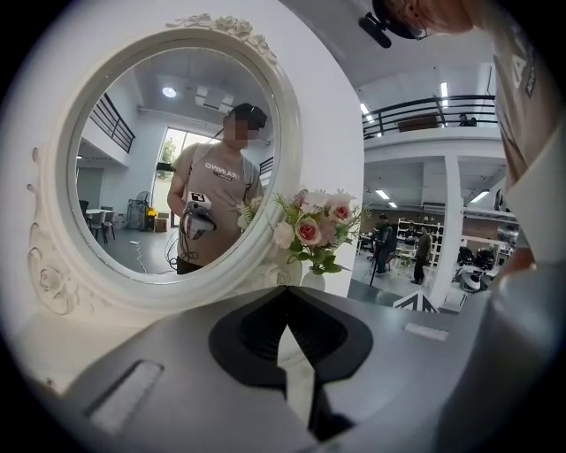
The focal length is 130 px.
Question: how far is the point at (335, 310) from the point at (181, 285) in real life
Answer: Approx. 10 in

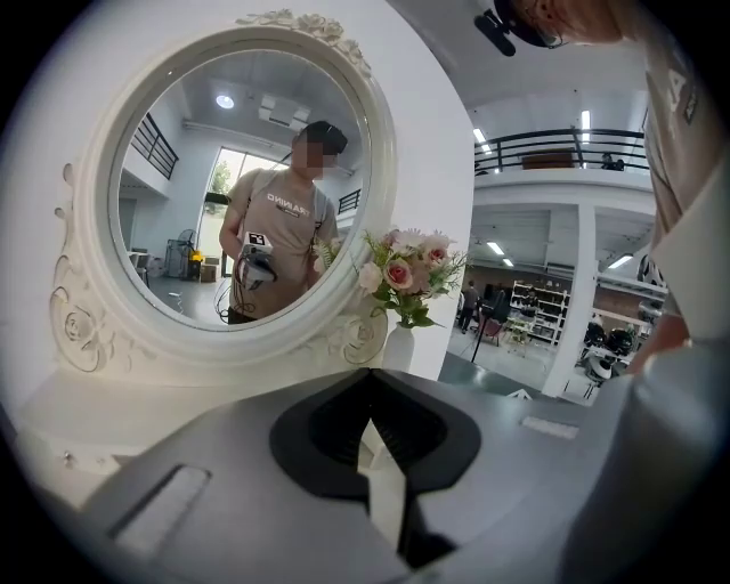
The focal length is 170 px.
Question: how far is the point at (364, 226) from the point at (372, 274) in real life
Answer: Approx. 5 in

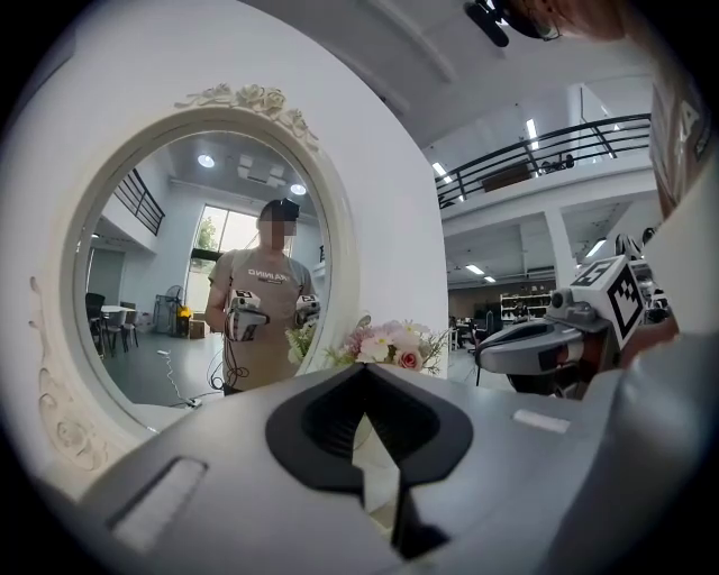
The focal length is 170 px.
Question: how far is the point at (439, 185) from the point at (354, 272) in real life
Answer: Approx. 136 in

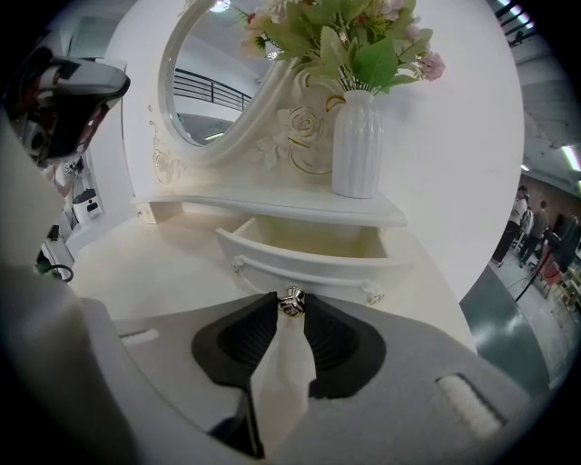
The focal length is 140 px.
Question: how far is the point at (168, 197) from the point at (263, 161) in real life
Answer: Approx. 9 in

